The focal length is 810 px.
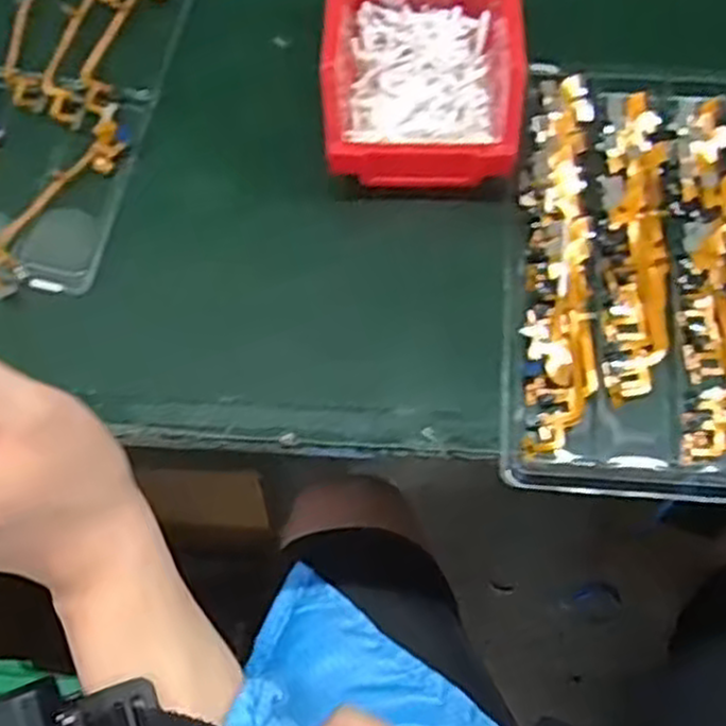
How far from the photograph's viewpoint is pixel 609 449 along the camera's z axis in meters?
0.42

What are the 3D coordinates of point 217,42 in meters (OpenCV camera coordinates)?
(-0.090, -0.192, 0.546)

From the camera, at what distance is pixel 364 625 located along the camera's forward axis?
550mm

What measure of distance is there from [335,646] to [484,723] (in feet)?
0.38

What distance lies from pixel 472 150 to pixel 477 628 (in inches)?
32.41

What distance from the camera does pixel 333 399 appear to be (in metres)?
0.44

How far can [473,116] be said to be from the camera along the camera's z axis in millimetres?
516

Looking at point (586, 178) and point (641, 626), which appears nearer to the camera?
point (586, 178)

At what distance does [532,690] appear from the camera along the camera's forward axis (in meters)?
1.08

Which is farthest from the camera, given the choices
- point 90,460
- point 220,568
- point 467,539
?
point 467,539

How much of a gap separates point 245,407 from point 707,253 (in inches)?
10.65

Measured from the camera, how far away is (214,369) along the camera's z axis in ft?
1.48

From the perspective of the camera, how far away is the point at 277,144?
50.3 centimetres

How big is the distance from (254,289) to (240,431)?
84mm

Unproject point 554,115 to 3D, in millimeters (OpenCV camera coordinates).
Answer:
(117, -144, 518)

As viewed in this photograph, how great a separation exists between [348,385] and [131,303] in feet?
0.44

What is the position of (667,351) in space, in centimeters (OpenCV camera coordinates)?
(16.5, -0.3, 44.1)

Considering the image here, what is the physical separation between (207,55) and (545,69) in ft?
0.69

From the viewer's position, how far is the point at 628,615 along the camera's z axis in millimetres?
1001

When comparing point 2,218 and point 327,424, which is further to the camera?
point 2,218

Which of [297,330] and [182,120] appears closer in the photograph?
[297,330]

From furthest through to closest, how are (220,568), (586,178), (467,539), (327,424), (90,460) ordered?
(467,539) → (220,568) → (586,178) → (327,424) → (90,460)

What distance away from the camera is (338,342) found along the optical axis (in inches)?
17.68
